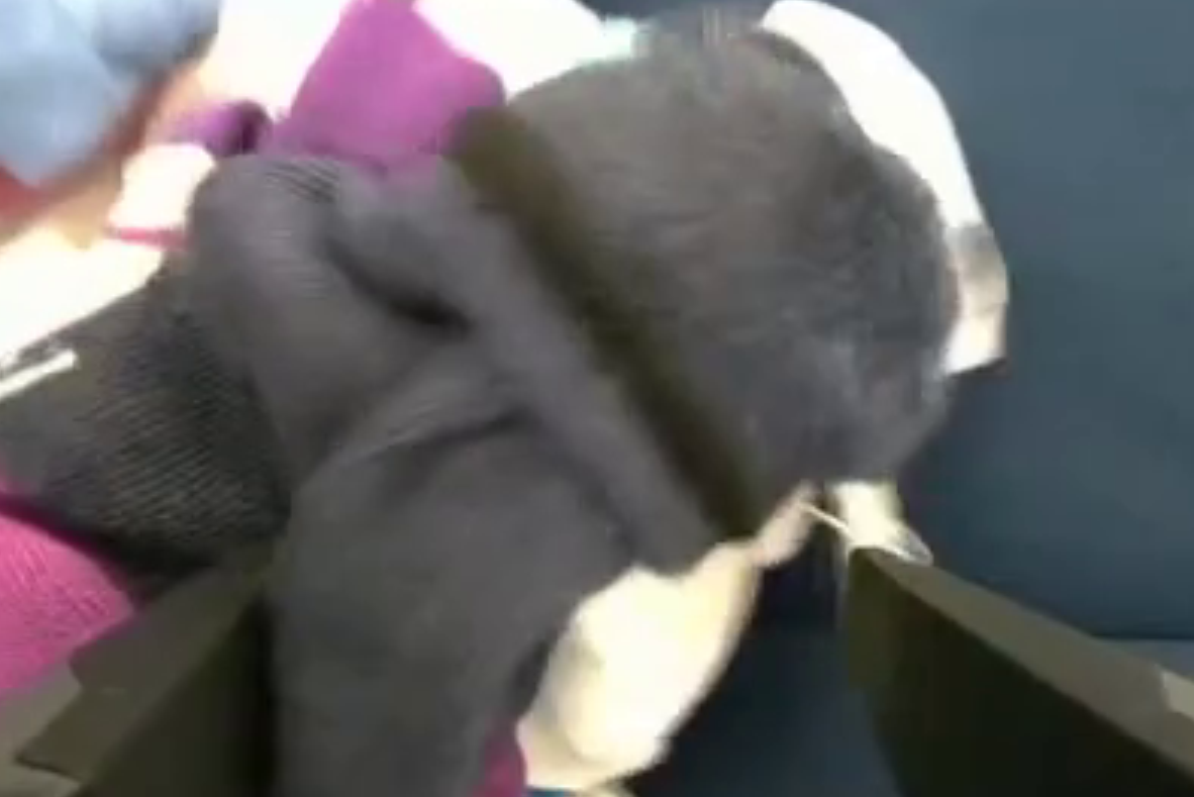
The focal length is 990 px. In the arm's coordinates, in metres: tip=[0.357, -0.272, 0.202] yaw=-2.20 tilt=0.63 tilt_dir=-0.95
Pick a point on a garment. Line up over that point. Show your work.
Garment: at (534, 350)
Where the gripper would land: (585, 583)
Offset right in the picture ≈ -0.015 m
Offset up in the picture ≈ 0.015 m
Picture right, in the arm's axes = (cos(yaw), sin(yaw)) = (cos(-2.20), sin(-2.20)) = (-0.589, -0.808)
Picture up, in the arm's axes = (-sin(yaw), cos(yaw)) = (0.808, -0.589)
Move = offset right * picture right + offset up * picture up = -0.015 * (-0.589, -0.808) + 0.015 * (0.808, -0.589) = (0.021, 0.003) m
Target = tip + move = (0.357, -0.272) + (0.021, 0.003) = (0.378, -0.269) m
Distance to move = sqrt(0.021^2 + 0.003^2) = 0.021 m
Lined up to begin with (within 0.02 m)? 0.021 >= 0.02, so no
